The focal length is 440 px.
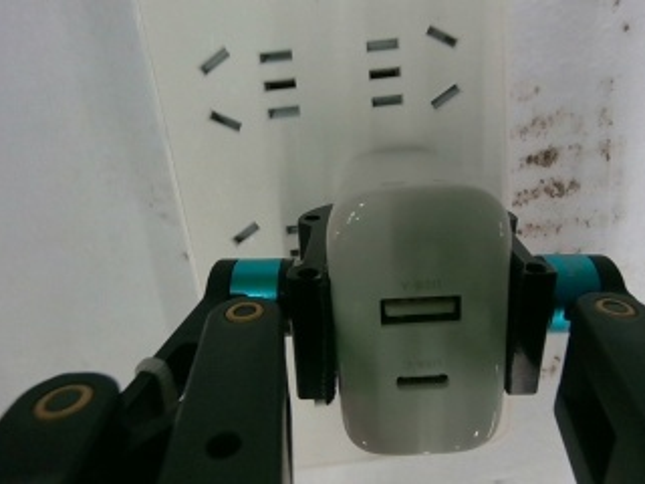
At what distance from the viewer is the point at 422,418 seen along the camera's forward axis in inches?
3.35

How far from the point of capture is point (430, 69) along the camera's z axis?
0.10 metres

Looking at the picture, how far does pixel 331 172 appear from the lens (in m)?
0.11

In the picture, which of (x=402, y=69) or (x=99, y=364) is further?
(x=99, y=364)

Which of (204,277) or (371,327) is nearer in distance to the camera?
(371,327)

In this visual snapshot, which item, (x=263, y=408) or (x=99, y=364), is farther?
(x=99, y=364)

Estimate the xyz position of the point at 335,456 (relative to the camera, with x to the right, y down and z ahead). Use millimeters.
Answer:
(4, 60, 122)

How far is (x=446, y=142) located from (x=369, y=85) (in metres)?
0.02

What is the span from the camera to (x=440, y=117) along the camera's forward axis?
106 millimetres

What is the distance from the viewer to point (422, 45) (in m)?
0.10

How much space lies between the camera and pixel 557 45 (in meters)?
0.13

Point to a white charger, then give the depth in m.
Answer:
[420, 333], 0.081 m

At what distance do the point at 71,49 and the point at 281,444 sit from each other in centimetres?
13.2

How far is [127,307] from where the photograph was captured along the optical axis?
0.15m

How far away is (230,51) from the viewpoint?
4.10 inches

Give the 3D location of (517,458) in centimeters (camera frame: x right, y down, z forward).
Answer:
(7.8, 8.6, 16.8)

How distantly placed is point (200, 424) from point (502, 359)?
0.06 meters

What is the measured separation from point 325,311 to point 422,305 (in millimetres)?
18
